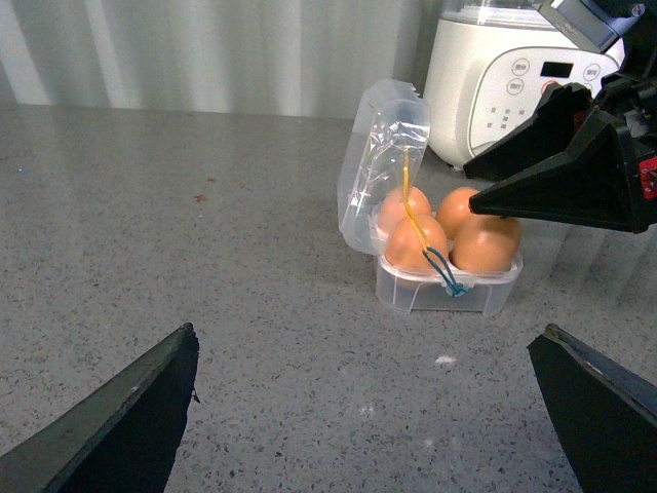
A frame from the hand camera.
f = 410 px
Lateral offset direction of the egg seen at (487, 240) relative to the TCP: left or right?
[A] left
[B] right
B

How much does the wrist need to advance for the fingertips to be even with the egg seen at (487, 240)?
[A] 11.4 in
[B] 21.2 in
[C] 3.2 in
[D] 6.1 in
D

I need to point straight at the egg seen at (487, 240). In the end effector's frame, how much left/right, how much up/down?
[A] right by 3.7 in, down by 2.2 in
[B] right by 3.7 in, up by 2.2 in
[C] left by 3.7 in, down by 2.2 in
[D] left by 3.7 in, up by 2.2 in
A

